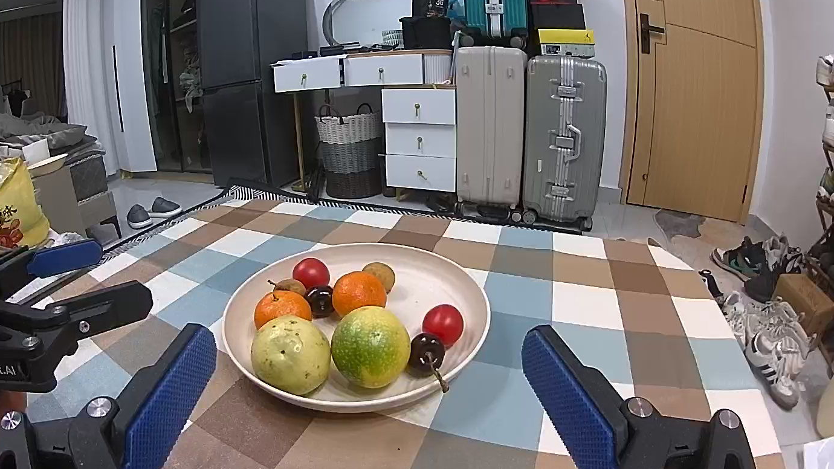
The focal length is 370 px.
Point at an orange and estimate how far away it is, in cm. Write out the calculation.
Position in the image: (356, 289)
Endpoints: (332, 297), (382, 286)
Size in pixels = sqrt((382 - 332)**2 + (297 - 286)**2) = 51 px
True size ~ 4.3 cm
Distance from the camera = focal length * true size / size in pixels = 370 * 4.3 / 51 = 31.2 cm
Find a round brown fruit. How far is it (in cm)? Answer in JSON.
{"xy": [376, 268], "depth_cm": 34.3}
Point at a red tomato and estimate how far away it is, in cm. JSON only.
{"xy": [443, 322], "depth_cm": 27.4}
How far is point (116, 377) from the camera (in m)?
0.26
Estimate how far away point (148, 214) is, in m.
2.16
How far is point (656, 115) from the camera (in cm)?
188.1
